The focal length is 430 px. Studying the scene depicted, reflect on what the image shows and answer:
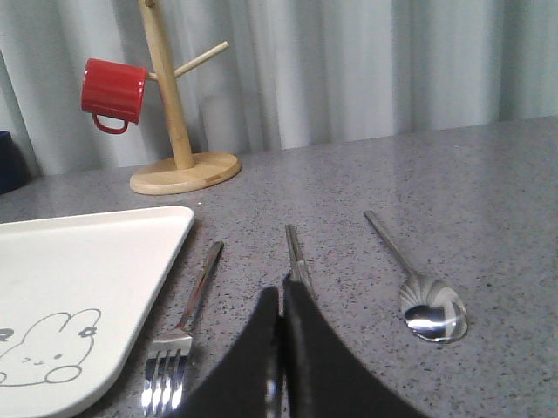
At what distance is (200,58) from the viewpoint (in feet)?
1.79

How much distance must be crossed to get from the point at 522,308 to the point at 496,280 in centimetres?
3.1

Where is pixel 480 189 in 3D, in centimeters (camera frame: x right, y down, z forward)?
(20.3, -0.9, 42.9)

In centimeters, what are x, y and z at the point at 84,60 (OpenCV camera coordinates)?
(-28.3, -20.4, 63.8)

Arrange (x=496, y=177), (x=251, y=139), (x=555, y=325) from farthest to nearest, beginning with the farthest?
(x=251, y=139) → (x=496, y=177) → (x=555, y=325)

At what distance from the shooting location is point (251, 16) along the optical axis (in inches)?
23.56

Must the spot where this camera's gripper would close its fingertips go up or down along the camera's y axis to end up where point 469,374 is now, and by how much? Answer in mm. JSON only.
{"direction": "down", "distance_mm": 56}

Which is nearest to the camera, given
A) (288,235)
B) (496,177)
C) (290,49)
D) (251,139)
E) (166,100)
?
(288,235)

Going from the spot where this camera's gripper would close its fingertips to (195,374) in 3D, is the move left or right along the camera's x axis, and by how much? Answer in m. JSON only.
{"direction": "left", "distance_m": 0.048}

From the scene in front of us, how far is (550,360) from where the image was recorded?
0.716 ft

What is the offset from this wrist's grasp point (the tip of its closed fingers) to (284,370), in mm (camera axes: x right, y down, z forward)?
(-1, 6, -22)

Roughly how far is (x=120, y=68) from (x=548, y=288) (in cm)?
47.0

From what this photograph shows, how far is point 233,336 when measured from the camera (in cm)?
26.7

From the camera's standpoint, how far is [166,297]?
1.034ft

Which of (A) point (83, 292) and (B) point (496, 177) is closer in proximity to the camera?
(A) point (83, 292)

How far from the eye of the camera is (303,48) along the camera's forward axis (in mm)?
604

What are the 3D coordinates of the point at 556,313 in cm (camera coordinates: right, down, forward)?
(16.2, 6.6, 25.1)

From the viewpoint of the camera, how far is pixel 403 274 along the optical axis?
0.31m

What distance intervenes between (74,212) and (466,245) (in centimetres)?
42.1

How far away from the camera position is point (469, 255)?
12.56 inches

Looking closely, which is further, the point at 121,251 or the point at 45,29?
the point at 45,29

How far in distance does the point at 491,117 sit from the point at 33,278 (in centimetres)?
62.9

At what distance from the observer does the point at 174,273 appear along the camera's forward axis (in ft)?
1.14

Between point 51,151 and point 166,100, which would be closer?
point 166,100

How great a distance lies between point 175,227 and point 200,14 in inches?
12.81

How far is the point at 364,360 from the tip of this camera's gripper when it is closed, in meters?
0.14

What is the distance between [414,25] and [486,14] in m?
0.09
